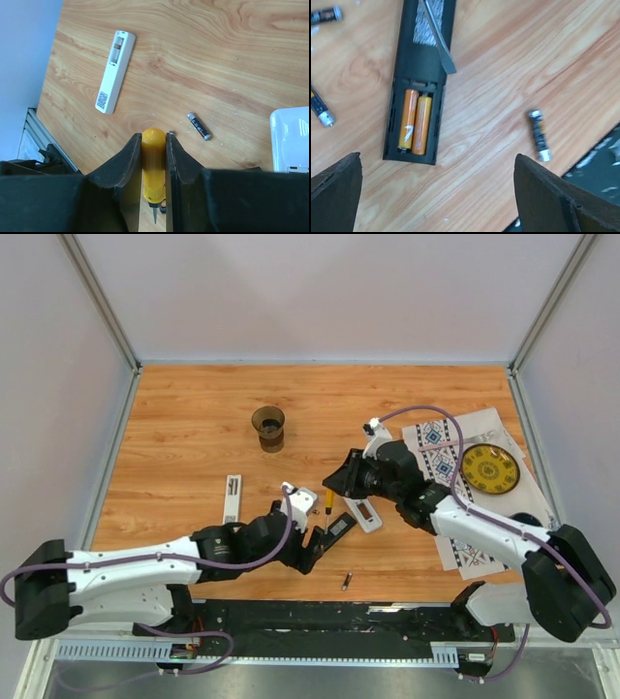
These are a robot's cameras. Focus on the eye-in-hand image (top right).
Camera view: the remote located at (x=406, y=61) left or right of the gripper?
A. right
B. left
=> B
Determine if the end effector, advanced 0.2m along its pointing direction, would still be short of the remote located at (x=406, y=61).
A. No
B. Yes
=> A
